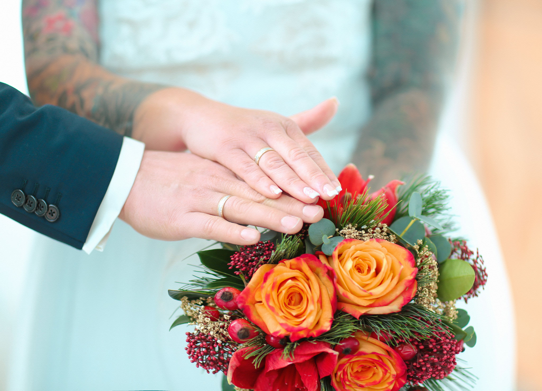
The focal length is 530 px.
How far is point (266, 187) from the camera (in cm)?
45.3
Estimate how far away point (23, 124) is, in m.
0.46
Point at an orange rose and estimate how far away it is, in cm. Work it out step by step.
Pixel: (291, 297)
Edge pixels: (238, 304), (334, 292)
Size in the image = sqrt((334 - 238)^2 + (304 - 292)^2) = 97 px
Actual size ≈ 6.6 cm
Distance from the camera = focal length * actual size / size in the image = 530 * 6.6 / 97 = 36.1 cm
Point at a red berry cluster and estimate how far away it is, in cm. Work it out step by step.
Pixel: (432, 358)
Edge pixels: (406, 375), (457, 341)
Size in the image = sqrt((457 - 406)^2 + (375 - 341)^2) = 61 px
Actual size ≈ 4.4 cm
Distance from the camera = focal length * actual size / size in the image = 530 * 4.4 / 61 = 38.2 cm
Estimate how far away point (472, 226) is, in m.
0.69
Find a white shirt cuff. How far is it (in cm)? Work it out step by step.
Pixel: (115, 194)
Edge pixels: (89, 253), (137, 141)
Size in the image = sqrt((137 - 89)^2 + (253 - 141)^2) = 122 px
Actual size ≈ 11.2 cm
Distance from the camera = focal length * actual size / size in the image = 530 * 11.2 / 122 = 48.7 cm
